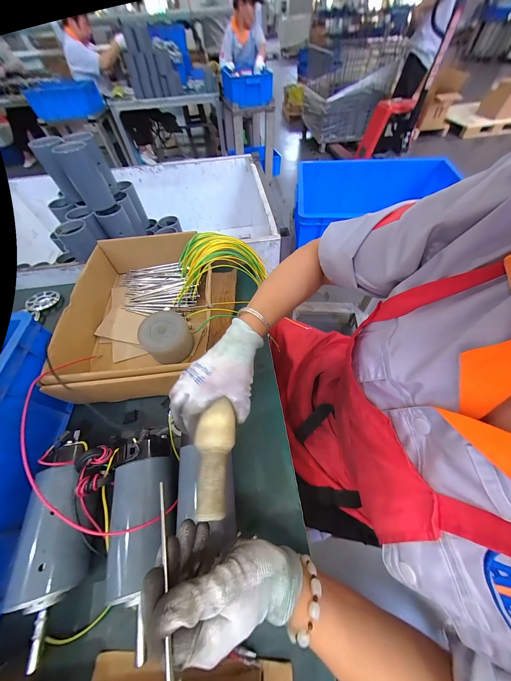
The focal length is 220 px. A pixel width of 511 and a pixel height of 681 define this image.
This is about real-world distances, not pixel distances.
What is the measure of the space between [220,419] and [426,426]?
0.21m

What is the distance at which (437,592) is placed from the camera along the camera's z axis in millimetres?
167

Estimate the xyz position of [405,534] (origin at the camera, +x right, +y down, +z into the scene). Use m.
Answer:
(0.134, 0.173, 0.193)

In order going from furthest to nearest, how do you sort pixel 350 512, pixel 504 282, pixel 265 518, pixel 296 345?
pixel 296 345, pixel 350 512, pixel 265 518, pixel 504 282

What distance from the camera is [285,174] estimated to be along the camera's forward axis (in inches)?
90.17

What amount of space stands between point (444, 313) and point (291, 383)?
1.204 ft

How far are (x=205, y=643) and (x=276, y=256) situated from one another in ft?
2.21

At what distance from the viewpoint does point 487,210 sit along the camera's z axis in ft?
0.51

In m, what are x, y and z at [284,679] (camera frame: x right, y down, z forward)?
(0.031, 0.364, 0.232)

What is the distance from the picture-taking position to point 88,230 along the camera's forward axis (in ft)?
1.83

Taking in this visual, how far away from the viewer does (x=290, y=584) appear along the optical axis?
0.20m

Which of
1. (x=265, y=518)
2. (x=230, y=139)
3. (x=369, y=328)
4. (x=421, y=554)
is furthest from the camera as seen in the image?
(x=230, y=139)

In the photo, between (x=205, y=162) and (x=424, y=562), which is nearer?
(x=424, y=562)

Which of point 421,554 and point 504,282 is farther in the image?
point 421,554

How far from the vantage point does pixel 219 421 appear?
0.852 feet

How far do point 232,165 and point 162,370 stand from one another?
0.96 m

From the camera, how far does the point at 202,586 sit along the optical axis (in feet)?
0.57

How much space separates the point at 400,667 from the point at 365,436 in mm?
180

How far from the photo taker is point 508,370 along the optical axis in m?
0.14

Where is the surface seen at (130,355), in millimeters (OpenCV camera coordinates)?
(-259, 30, 447)

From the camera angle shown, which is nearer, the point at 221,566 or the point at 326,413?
the point at 221,566

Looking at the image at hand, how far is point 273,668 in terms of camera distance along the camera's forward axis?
9.35 inches

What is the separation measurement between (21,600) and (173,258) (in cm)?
59.4
